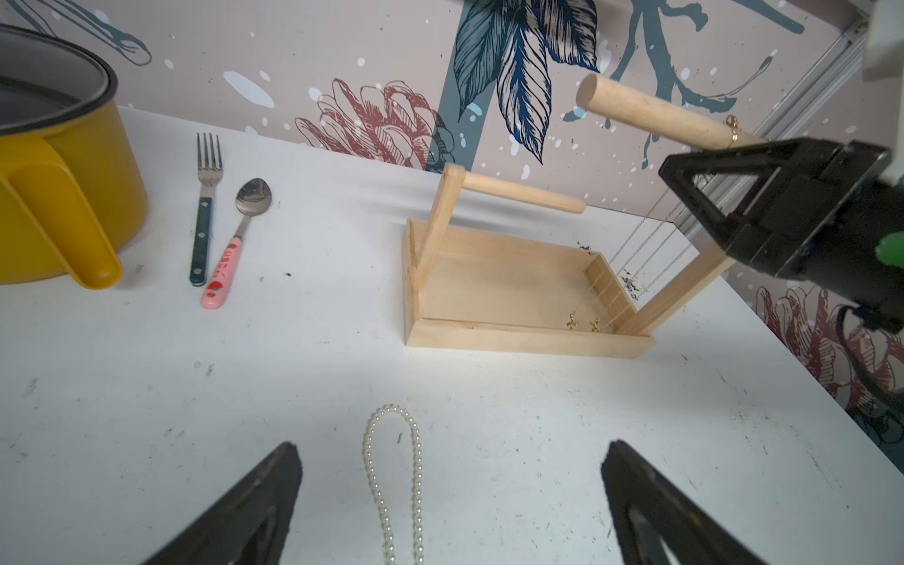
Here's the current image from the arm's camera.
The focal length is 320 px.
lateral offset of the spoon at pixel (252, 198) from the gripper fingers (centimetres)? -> 22.8 centimetres left, approximately.
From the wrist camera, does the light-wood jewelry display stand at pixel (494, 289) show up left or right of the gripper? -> Right.
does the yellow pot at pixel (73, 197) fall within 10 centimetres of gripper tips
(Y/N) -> N
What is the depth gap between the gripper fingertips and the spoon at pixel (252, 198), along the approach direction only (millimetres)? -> 303 millimetres in the pointing direction.
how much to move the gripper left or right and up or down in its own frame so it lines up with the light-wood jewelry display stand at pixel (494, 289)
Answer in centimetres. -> The gripper should go 5.8 centimetres right and 11.2 centimetres down.
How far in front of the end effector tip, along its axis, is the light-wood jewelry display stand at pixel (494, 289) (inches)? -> Roughly 11.7 inches ahead of the tips.
